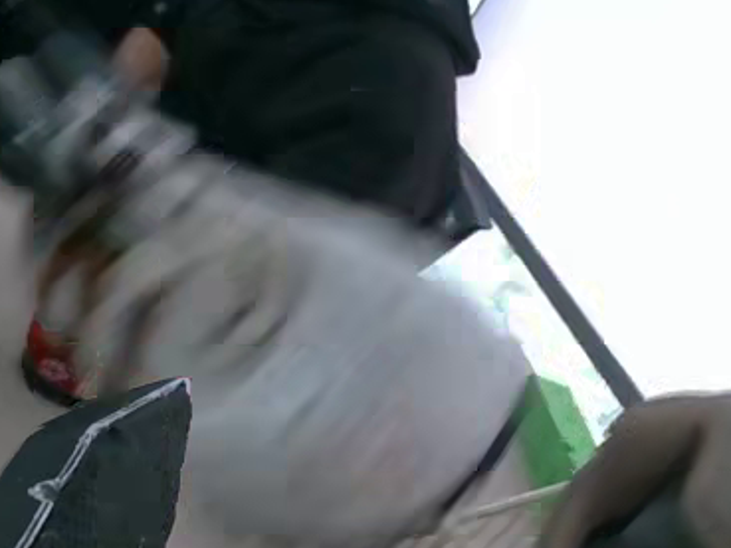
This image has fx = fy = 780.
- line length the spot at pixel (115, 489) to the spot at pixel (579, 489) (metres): 0.16
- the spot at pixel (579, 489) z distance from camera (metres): 0.20
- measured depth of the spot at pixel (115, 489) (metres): 0.08
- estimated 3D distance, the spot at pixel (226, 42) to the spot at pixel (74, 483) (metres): 0.92
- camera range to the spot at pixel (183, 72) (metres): 0.99
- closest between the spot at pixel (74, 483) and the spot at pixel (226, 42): spot at pixel (74, 483)
